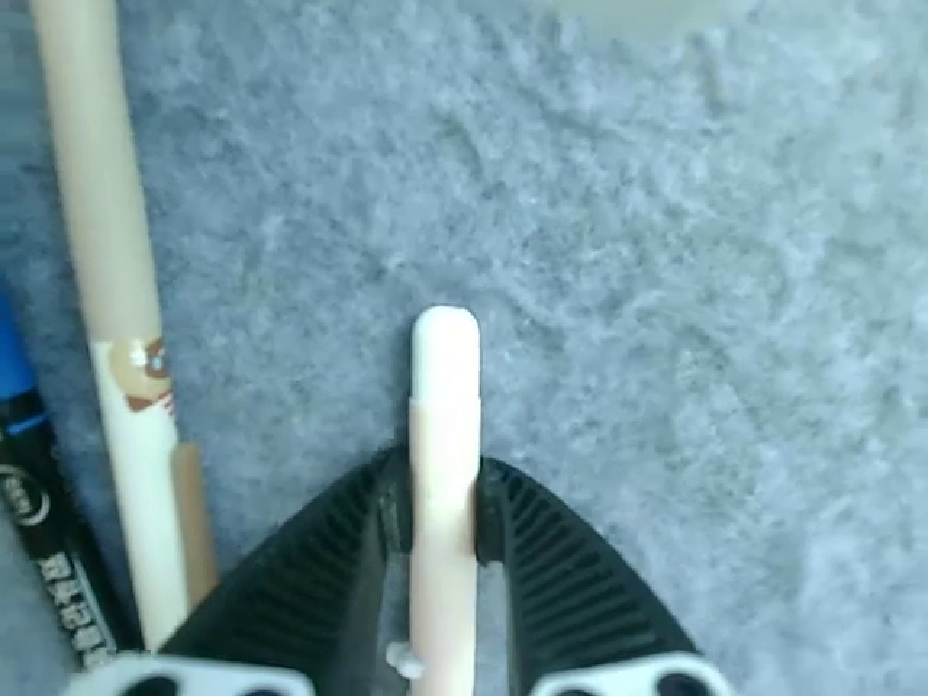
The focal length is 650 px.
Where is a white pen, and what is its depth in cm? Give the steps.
Position in the image: (442, 408)
Edge pixels: (413, 500), (473, 500)
Size in the image = 473 - 413 = 60 px
True size ≈ 1.1 cm
Depth = focal length × true size / size in the image = 650 × 1.1 / 60 = 11.9 cm
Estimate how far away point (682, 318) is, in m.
0.127
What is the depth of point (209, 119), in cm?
11.3
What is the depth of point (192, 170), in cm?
11.5
